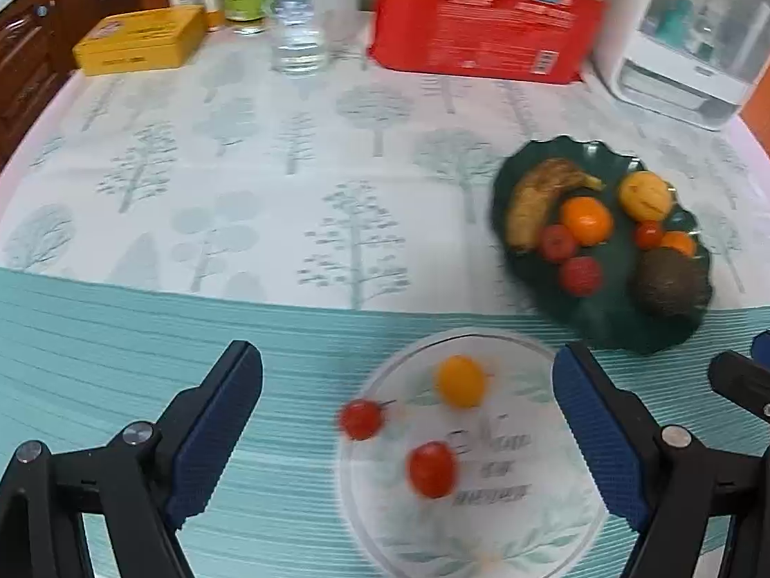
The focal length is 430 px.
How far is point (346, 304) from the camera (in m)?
0.31
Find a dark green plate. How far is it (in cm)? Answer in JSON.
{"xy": [612, 327], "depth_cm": 31.6}
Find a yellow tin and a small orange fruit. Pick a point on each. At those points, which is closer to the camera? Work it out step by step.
Yellow tin: pixel (142, 45), depth ≈ 44.2 cm
Small orange fruit: pixel (459, 382), depth ≈ 26.2 cm
Depths: 26.2 < 44.2
Closer: small orange fruit
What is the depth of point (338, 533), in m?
0.22
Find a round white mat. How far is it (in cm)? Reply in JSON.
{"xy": [473, 534], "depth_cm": 22.3}
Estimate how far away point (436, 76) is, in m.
0.51
